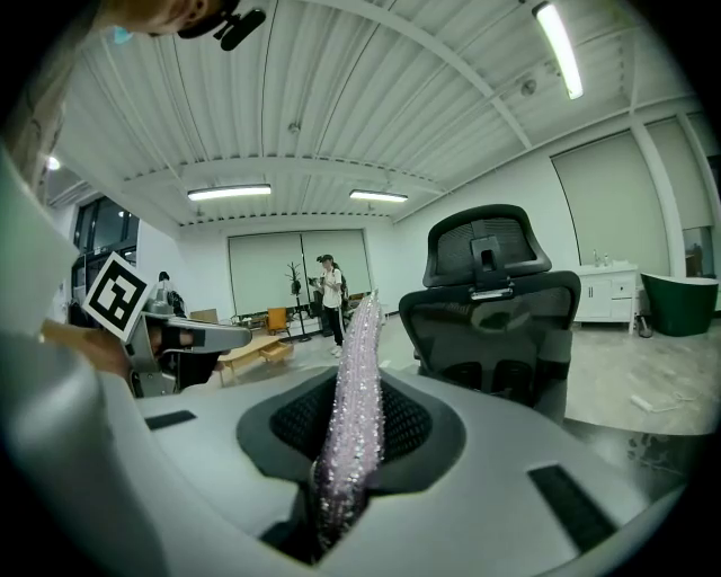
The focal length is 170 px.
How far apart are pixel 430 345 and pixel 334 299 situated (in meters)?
1.992

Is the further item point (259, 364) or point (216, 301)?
point (216, 301)

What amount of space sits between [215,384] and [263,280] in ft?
8.058

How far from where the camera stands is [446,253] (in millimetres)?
435

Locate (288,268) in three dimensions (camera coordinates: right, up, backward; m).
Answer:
(-1.631, 0.382, -3.837)

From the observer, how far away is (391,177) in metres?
2.645

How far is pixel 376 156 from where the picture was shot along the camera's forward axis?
219.1 cm

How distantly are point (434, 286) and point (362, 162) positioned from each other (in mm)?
2694

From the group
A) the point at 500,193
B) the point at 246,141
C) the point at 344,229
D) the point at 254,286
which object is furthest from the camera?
the point at 344,229

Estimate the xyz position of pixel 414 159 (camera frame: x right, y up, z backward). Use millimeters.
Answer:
(903, 2035, -2321)

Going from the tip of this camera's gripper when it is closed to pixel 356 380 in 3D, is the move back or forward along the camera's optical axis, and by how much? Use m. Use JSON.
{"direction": "back", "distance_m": 0.028}

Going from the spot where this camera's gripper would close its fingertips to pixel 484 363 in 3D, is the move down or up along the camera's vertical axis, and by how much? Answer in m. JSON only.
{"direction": "down", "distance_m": 0.194}

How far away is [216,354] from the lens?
16.0 centimetres

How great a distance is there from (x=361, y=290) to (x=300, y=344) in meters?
2.115

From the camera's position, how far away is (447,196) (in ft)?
10.474

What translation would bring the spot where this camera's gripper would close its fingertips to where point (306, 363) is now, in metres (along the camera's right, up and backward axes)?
(-0.735, -1.085, -2.179)

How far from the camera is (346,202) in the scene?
11.787 feet

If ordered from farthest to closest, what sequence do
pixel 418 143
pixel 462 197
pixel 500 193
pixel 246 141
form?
pixel 462 197, pixel 500 193, pixel 418 143, pixel 246 141

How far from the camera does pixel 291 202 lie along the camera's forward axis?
314.4 cm

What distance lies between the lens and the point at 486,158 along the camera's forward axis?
2155 mm

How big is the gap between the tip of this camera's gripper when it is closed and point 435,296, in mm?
383

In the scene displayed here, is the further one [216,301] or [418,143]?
[216,301]

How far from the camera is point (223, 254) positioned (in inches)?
126.62

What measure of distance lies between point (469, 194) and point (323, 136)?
2811mm

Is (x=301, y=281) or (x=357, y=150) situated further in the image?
(x=301, y=281)

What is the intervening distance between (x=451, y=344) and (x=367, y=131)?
2416 mm

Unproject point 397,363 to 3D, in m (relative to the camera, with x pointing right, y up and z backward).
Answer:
(0.479, -0.968, -1.963)
